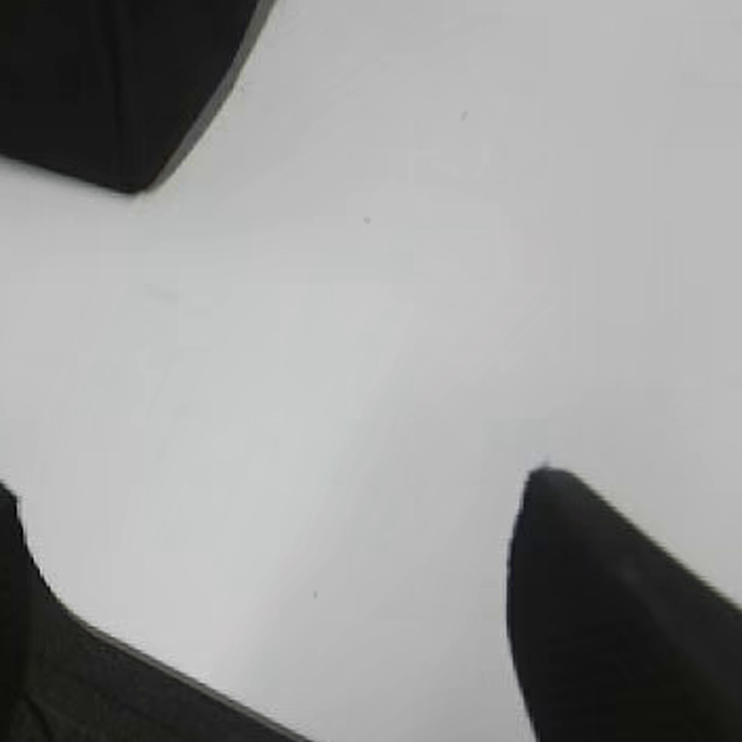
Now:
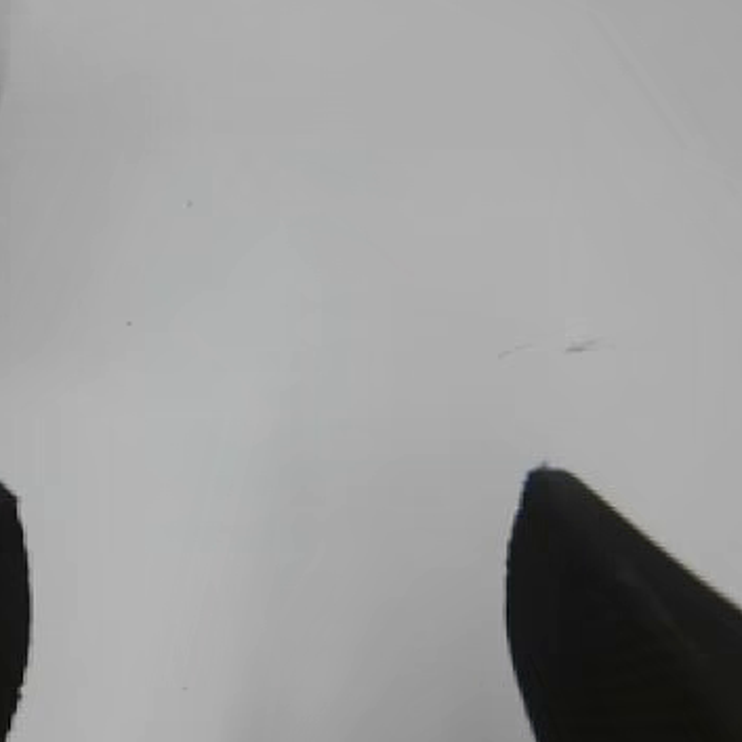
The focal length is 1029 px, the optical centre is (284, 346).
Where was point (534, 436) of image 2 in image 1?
out of view
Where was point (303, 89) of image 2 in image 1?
[623, 29]
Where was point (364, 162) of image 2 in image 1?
[662, 128]
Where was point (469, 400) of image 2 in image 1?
[691, 416]
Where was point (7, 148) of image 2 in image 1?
[301, 2]
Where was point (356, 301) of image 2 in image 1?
[604, 273]
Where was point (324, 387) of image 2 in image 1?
[542, 351]
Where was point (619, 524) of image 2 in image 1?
on the gripper
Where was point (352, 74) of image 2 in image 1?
[680, 28]
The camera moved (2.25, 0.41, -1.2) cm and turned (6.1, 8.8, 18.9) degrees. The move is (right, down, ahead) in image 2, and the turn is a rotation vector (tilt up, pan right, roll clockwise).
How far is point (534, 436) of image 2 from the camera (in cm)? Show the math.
In image 1: out of view, so can't triangulate
Depth by eye ≈ 37.3 cm
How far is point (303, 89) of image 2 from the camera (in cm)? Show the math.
In image 1: (623, 29)
Lens distortion: small
Corrected for the turn = (623, 29) rotated by (-6.1, -8.8, -18.9) degrees = (355, 90)
Disparity in x = 355 − 303 = 52 px
Pixels from centre = 355 − 284 = 71 px
Depth = (focal length × move right − pixels from centre × move ahead) ÷ disparity = (1029 × 2.25 − 71 × (-1.2)) ÷ 52 = (2315.25 − (-85.2)) ÷ 52 = 2400.45 ÷ 52 = 46.2 cm
